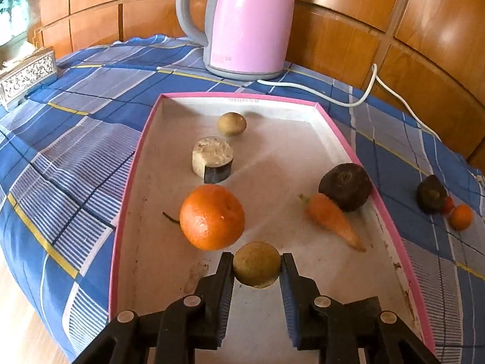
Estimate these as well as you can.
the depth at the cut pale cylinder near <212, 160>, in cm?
I'd say 16.2 cm.
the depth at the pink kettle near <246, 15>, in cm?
I'd say 23.5 cm.
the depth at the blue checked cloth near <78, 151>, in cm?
I'd say 17.8 cm.
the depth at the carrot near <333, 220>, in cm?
I'd say 15.5 cm.
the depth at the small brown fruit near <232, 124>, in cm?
I'd say 20.2 cm.
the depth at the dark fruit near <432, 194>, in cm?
I'd say 21.3 cm.
